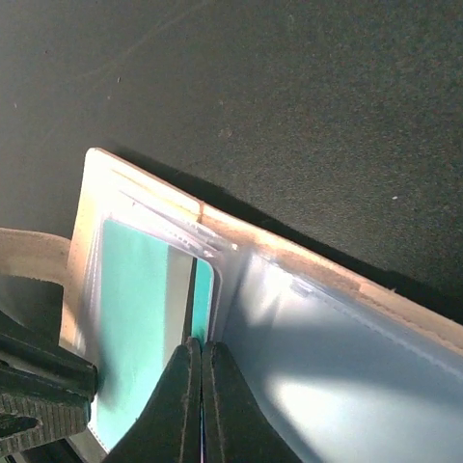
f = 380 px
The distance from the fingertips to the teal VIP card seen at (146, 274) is 3.4 centimetres.
